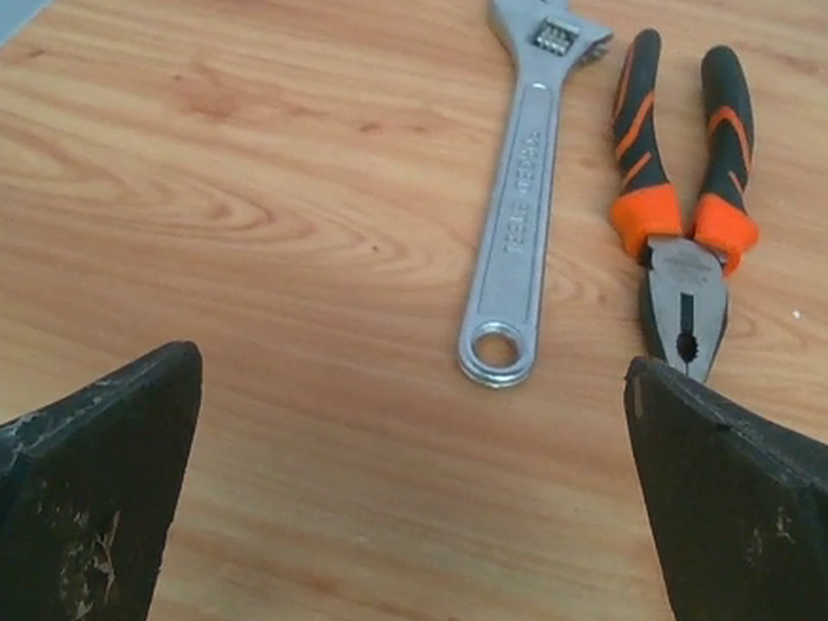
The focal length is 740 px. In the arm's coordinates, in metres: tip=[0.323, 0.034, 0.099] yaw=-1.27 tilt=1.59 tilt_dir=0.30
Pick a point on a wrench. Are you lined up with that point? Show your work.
Wrench: pixel (546, 40)
Going straight down, the gripper lands at: (394, 533)
Error right in the image: about 0.064 m
Error up in the image: about 0.238 m
Image right, in the arm's axes = (cos(yaw), sin(yaw)) = (cos(-1.27), sin(-1.27)) = (0.296, -0.955)
Image up, in the arm's axes = (-sin(yaw), cos(yaw)) = (0.955, 0.296)
Move = error right * image right + error up * image up = 0.064 * (0.296, -0.955) + 0.238 * (0.955, 0.296) = (0.246, 0.009) m
New position = tip + move = (0.323, 0.034) + (0.246, 0.009) = (0.569, 0.043) m
Length of the move = sqrt(0.246^2 + 0.009^2) = 0.246 m
Lined up (within 0.02 m)? 0.246 >= 0.02, so no
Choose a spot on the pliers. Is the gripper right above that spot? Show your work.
Pliers: pixel (686, 298)
Going straight down, the gripper lands at: (394, 533)
Error right in the image: about 0.099 m
Error up in the image: about 0.081 m
Image right, in the arm's axes = (cos(yaw), sin(yaw)) = (cos(-1.27), sin(-1.27)) = (0.296, -0.955)
Image up, in the arm's axes = (-sin(yaw), cos(yaw)) = (0.955, 0.296)
Move = error right * image right + error up * image up = 0.099 * (0.296, -0.955) + 0.081 * (0.955, 0.296) = (0.107, -0.071) m
New position = tip + move = (0.323, 0.034) + (0.107, -0.071) = (0.430, -0.037) m
Length of the move = sqrt(0.107^2 + (-0.071)^2) = 0.128 m
Lined up (within 0.02 m)? 0.128 >= 0.02, so no
